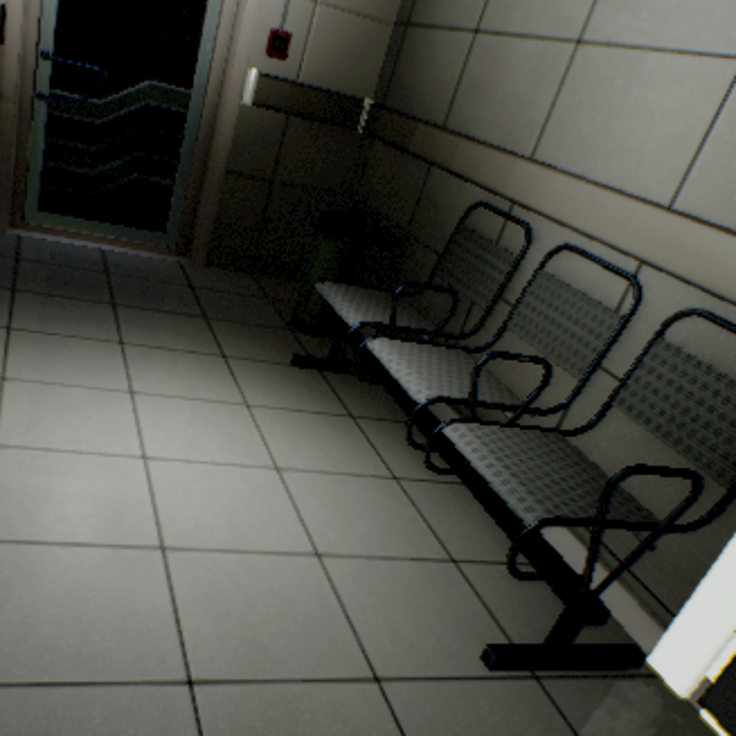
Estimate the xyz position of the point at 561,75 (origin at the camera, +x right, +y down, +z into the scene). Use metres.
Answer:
(0.73, -1.13, 3.20)

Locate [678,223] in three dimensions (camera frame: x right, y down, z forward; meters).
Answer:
(0.93, -0.42, 2.50)

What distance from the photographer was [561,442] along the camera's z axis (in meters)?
2.45

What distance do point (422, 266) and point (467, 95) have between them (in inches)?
32.2

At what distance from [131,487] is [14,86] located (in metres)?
2.84

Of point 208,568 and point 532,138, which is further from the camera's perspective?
point 532,138

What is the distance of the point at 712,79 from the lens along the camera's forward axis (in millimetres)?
2554

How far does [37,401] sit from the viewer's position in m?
2.52

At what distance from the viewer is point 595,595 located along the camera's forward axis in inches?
79.6

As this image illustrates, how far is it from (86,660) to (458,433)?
4.21 ft

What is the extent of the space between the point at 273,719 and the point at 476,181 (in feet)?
8.65

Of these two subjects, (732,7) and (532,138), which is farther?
(532,138)

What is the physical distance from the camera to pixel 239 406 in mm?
3026

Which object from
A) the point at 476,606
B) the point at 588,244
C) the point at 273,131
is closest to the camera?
the point at 476,606

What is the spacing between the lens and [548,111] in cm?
323

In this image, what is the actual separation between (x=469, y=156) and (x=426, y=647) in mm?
2387

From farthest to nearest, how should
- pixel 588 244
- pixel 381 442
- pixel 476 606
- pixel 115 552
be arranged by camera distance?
pixel 381 442
pixel 588 244
pixel 476 606
pixel 115 552

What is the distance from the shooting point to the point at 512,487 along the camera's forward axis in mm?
2052

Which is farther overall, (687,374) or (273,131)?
(273,131)

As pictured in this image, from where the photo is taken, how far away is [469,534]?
2.66 m

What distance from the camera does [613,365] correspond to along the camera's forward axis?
2694 millimetres

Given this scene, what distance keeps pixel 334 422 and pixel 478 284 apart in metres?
0.86

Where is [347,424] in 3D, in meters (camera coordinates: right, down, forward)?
(-0.11, 0.26, 3.20)
